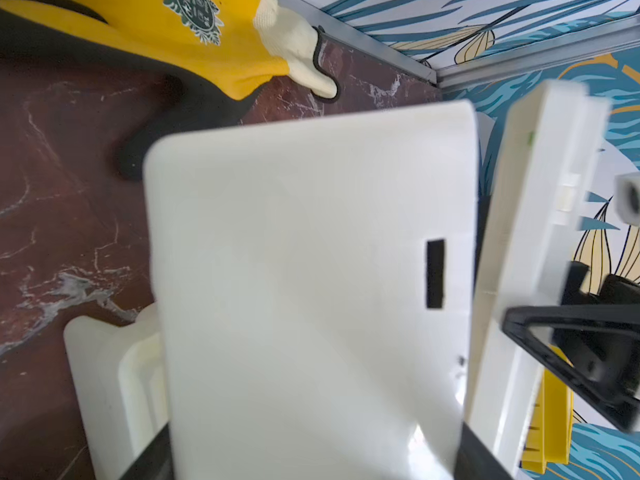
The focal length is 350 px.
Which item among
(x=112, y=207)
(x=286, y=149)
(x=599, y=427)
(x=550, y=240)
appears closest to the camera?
(x=286, y=149)

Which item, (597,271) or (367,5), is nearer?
(367,5)

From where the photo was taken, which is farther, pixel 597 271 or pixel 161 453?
pixel 597 271

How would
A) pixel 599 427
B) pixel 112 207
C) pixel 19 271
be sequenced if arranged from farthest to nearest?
pixel 599 427
pixel 112 207
pixel 19 271

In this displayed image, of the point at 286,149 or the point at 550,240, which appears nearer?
the point at 286,149

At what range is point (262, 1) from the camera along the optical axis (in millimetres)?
245

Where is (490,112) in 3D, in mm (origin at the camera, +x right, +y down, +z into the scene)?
(304, -215, 624)

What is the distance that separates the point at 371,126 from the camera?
2.44 inches

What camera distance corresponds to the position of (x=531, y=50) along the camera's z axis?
0.554m

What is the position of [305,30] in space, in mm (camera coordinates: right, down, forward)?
(-12, -160, 278)

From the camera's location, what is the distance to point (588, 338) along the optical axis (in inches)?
9.14

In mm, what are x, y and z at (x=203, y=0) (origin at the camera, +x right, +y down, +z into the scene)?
(-72, -138, 208)

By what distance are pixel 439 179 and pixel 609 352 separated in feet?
0.740

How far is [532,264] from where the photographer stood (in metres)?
0.219

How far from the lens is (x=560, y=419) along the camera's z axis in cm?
45.9

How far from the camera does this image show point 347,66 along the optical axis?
367 mm

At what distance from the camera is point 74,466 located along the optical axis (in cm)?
17.9

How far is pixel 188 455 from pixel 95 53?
0.546 feet

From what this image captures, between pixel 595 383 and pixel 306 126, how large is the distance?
0.247 meters

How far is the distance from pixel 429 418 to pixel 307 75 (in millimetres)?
238

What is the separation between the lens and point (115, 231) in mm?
190

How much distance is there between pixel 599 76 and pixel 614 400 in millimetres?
520

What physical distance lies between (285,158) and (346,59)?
1.143ft
